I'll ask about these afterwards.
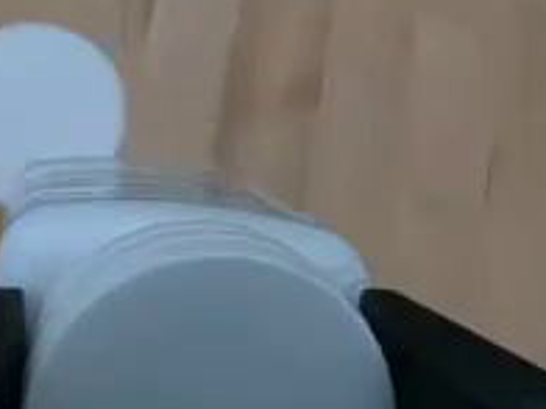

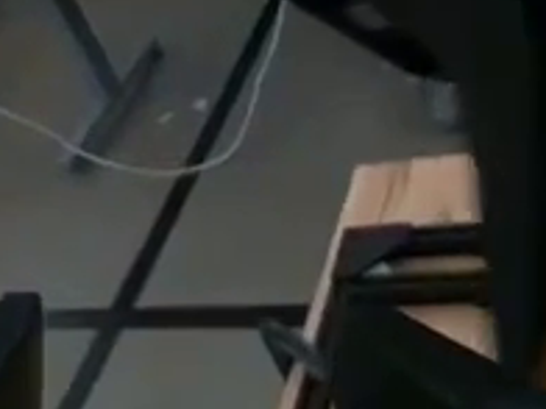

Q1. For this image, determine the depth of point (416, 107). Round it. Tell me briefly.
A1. The camera is separated from point (416, 107) by 2.53m.

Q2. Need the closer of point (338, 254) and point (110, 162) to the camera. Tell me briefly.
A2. Of point (338, 254) and point (110, 162), the lower depth value goes to point (338, 254).

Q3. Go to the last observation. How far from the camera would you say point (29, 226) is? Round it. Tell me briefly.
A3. Point (29, 226) lies at roughly 2.80m from the camera.

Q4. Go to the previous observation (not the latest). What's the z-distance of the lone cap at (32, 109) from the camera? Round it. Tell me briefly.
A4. Relative to the camera, the lone cap at (32, 109) sits at a depth of 0.21m.

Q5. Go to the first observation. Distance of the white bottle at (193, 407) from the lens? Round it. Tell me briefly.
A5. The white bottle at (193, 407) sits 0.09m from the camera.

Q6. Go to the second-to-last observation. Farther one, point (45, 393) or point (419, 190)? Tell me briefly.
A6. As for point (45, 393) and point (419, 190), the farther away is point (419, 190).

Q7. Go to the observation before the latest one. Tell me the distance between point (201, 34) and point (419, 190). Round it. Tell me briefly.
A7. A straight line from point (201, 34) to point (419, 190) would be 0.14m long.

